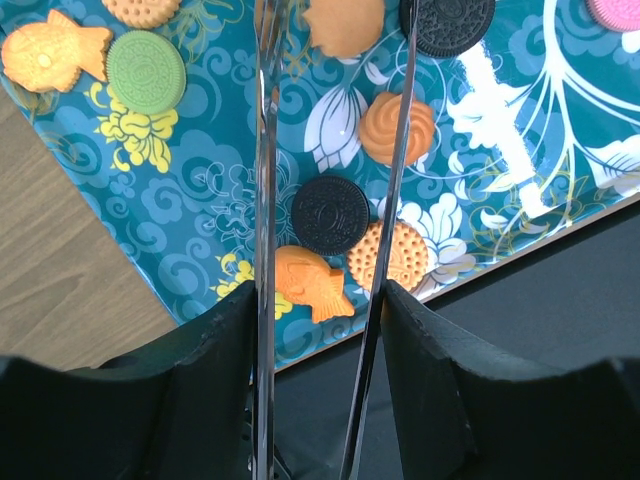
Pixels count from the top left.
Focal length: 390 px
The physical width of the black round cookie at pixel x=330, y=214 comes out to 4.5 cm.
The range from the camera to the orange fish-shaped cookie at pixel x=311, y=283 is 23.7 cm.
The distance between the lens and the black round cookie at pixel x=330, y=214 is 22.2 cm.
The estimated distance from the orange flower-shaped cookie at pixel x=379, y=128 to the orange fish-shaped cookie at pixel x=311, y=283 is 9.8 cm.
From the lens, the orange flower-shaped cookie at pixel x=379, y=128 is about 21.3 cm away.
